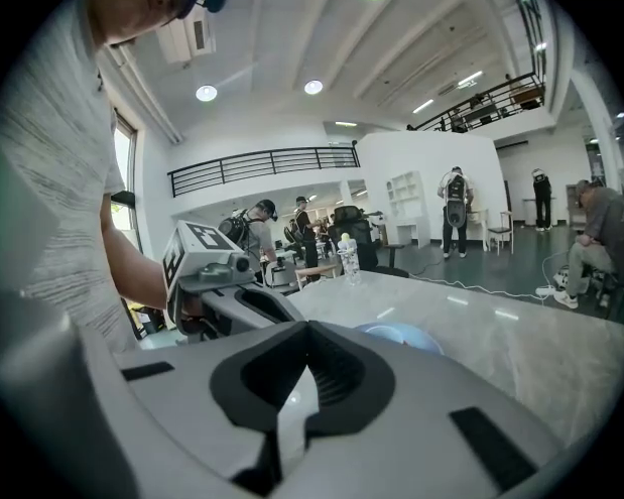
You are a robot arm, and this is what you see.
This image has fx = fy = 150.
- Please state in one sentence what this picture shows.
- The picture is a wide-angle view from a gripper at a pale table in a large, bright room where several people are occupied.
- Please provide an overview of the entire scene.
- The photograph shows a spacious, high-ceilinged indoor workspace with white walls and an upper level bordered by dark railings. Several people are standing or sitting around the room, some of them wearing backpacks. In the foreground, a grey gripper is positioned at a pale, glossy table, beside a person in a light-coloured shirt.
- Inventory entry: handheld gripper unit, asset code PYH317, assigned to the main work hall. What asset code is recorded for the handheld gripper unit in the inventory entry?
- Asset code PYH317
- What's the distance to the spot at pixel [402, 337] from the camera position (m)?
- Approximately 0.29 m.
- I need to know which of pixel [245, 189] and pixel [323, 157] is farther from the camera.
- Pixel [323, 157].
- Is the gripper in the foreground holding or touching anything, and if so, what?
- The gripper appears to have a thin, pale, pointed piece between its dark jaws, although its identity is unclear.
